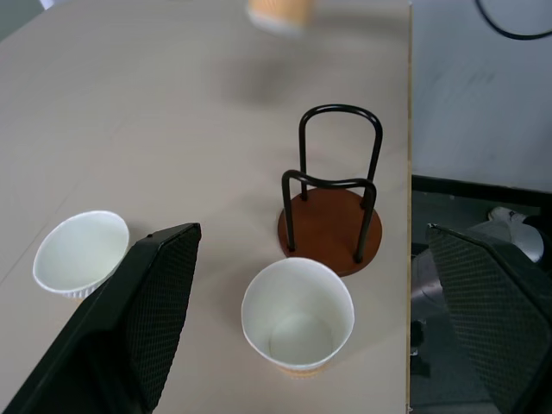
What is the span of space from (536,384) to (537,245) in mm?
448

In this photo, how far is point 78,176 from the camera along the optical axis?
0.432m

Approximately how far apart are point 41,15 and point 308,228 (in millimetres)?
846

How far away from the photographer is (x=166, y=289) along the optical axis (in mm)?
76

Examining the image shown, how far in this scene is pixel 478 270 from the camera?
0.256ft

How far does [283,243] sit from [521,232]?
1.052 ft

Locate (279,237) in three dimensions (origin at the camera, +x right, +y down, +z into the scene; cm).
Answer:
(0.4, 3.0, 34.5)

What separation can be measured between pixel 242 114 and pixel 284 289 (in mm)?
296

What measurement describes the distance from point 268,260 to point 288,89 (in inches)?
10.96

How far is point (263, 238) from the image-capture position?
0.353m

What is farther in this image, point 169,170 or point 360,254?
point 169,170

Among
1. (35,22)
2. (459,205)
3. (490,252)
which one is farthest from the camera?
(459,205)

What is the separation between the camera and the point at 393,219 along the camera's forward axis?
353 mm

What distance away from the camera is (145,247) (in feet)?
0.249

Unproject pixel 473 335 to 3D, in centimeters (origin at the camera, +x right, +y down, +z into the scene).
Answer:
(4.7, 3.0, 8.0)

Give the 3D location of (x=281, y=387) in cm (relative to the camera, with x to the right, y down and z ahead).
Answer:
(0.4, 14.4, 27.2)

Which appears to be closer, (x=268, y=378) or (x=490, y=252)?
(x=490, y=252)

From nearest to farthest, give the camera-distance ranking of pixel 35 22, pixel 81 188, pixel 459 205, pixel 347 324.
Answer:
pixel 347 324
pixel 81 188
pixel 35 22
pixel 459 205

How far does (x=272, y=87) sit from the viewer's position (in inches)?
19.87

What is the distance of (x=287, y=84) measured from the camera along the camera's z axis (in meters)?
0.504

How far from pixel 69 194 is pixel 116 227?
176mm

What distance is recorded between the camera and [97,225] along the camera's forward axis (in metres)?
0.292

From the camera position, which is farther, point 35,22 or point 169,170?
point 35,22
